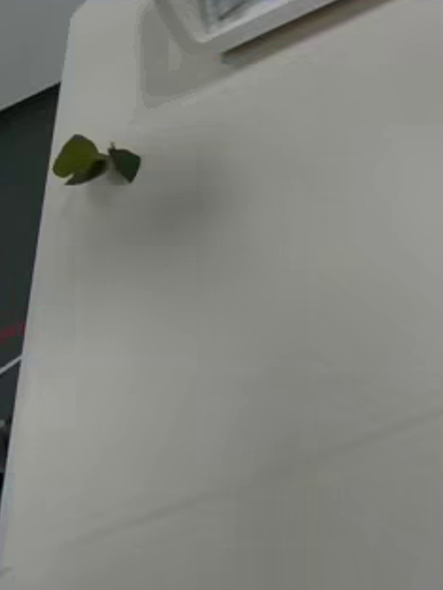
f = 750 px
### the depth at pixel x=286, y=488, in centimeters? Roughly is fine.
about 44 cm

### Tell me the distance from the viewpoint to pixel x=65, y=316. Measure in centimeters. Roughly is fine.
about 64 cm

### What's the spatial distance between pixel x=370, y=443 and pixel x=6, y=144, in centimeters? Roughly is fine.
about 252 cm

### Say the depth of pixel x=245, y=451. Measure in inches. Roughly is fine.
about 19 in

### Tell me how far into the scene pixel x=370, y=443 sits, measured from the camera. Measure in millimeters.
about 437 mm

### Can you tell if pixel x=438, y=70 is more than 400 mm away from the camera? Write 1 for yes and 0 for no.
1

